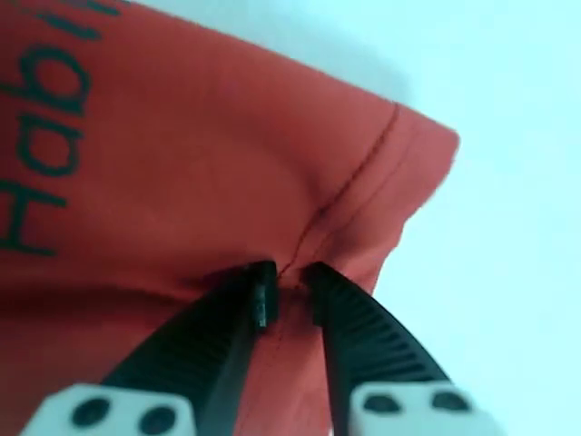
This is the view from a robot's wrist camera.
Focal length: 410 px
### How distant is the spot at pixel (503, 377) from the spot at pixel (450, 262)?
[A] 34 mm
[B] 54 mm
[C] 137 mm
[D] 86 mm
B

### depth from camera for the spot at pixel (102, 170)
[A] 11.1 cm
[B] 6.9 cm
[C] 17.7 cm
A

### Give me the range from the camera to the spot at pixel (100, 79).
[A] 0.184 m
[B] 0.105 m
B

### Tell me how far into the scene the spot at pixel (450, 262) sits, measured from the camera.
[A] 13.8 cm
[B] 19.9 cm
A

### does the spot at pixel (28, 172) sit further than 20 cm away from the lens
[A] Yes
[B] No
B

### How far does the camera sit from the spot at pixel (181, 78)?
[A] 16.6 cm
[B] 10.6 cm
B

